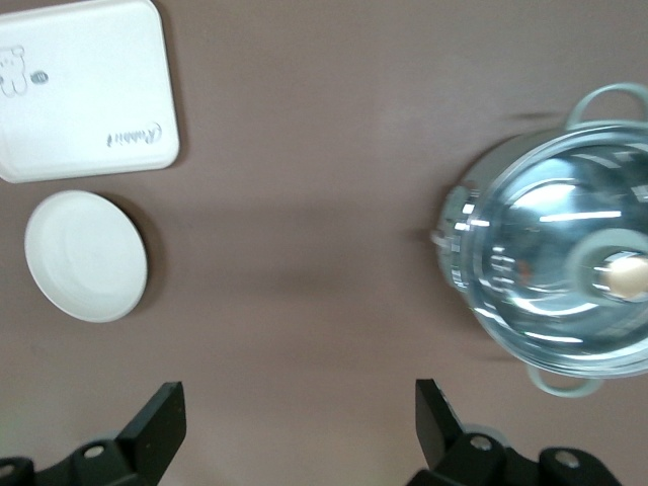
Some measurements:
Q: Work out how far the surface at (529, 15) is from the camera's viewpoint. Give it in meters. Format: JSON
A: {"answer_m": 0.439}
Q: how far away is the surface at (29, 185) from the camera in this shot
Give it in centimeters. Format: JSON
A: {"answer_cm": 59.2}
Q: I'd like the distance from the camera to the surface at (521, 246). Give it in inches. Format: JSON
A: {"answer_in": 17.3}
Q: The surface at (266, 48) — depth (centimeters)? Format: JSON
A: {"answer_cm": 49.3}
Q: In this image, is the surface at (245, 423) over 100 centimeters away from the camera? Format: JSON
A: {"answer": false}
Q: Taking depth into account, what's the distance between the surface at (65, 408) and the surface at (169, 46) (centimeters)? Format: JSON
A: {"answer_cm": 62.0}
